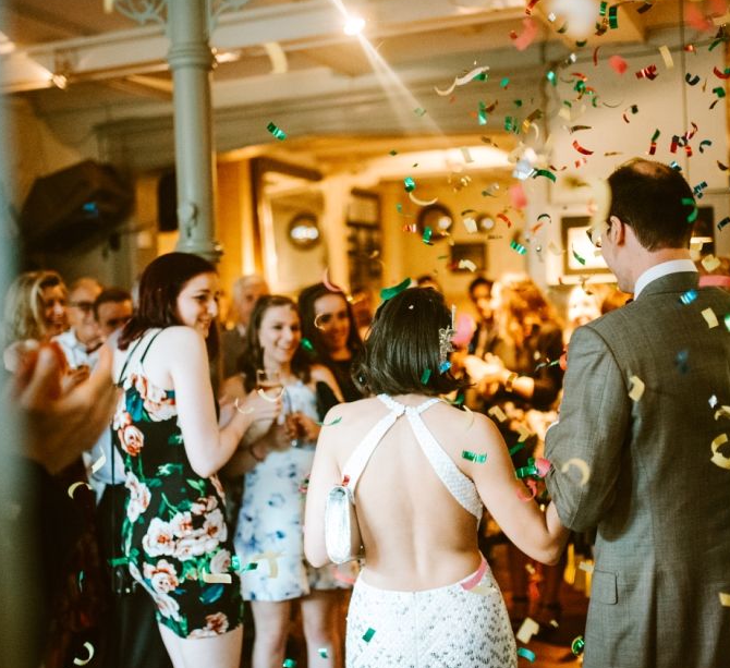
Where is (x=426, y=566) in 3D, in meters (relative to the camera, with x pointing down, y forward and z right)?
(0.50, 1.92, 0.13)

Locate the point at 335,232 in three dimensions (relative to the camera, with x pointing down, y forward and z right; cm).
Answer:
(-141, 1250, -42)

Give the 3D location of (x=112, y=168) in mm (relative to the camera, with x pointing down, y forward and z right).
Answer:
(-1710, 9238, -2604)

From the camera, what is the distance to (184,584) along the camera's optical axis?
2590mm

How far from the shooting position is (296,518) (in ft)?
10.1

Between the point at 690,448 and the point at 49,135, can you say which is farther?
the point at 49,135

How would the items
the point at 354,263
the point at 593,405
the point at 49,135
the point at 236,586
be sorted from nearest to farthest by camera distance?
the point at 593,405, the point at 236,586, the point at 49,135, the point at 354,263

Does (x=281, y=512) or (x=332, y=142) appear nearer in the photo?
(x=281, y=512)

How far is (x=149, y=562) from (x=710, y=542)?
158cm

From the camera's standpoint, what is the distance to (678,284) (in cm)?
182

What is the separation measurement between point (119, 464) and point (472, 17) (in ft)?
14.0

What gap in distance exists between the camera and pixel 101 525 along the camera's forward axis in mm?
3275

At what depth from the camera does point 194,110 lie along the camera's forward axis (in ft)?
14.2

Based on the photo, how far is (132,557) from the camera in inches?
105

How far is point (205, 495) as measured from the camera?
2672 millimetres

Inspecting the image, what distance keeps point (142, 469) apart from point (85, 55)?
220 inches

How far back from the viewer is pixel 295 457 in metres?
3.12

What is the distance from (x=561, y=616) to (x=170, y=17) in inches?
141

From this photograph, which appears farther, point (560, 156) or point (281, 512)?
point (560, 156)

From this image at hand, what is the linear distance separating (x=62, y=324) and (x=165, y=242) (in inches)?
228

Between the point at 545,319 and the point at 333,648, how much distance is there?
2238mm

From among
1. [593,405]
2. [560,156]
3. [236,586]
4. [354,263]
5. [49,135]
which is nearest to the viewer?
[593,405]

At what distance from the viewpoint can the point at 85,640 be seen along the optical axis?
10.9 ft
